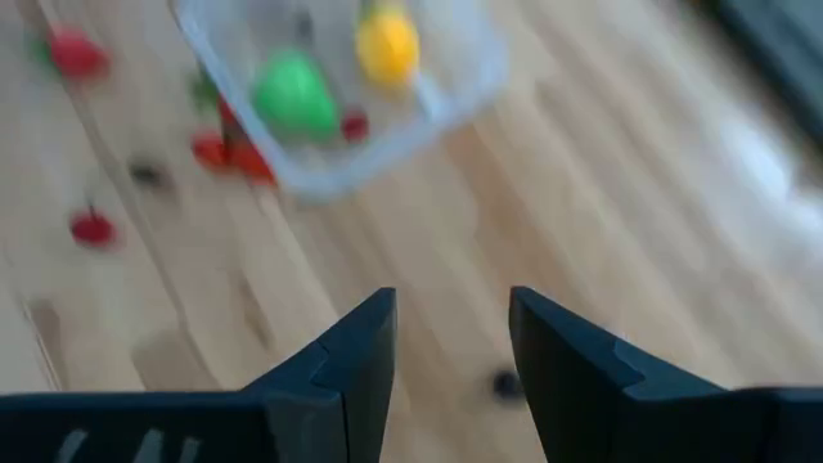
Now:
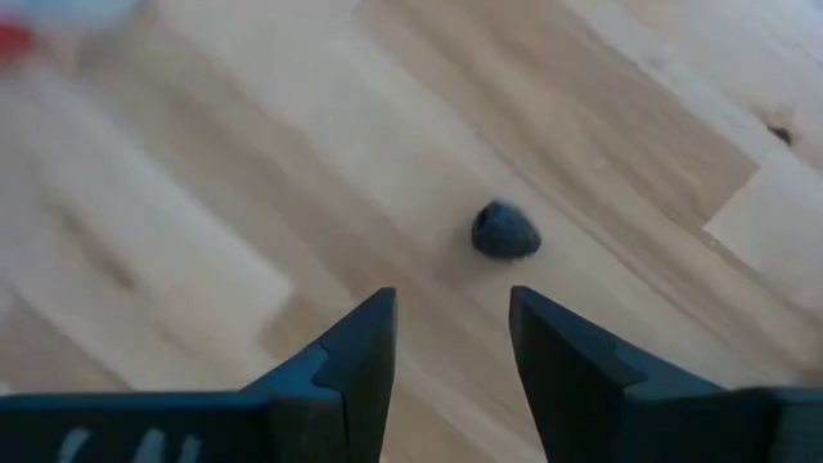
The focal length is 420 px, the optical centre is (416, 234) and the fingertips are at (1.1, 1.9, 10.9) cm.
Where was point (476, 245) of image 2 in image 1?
[495, 389]
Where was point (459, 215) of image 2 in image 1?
[488, 369]
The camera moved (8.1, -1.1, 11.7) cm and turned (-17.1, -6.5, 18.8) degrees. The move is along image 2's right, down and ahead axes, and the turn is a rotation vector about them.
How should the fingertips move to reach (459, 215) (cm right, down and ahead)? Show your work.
Match in image 1: (488, 369)
Lens distortion: small
Without the rotation = (488, 369) rotated by (17.1, 6.5, -18.8) degrees = (553, 206)
Parallax in x = 553 - 459 = 94 px
Pixels from centre = 553 - 416 = 137 px
Depth = (focal length × move right - pixels from centre × move ahead) / parallax = (420 × 8.1 - 137 × 11.7) / 94 = (3402 - 1602.9) / 94 = 1799.1 / 94 = 19.1 cm
Right of the camera = (x - centre x) × depth / focal length = (459 - 416) × 19.1 / 420 = 2.0 cm
Down from the camera = (y - centre y) × depth / focal length = (215 - 234) × 19.1 / 420 = -0.9 cm
Offset = (right, down, depth) - fingertips = (2.0, -0.9, 19.1) - (1.1, 1.9, 10.9) = (0.9, -2.8, 8.2) cm
Between the fingers? no
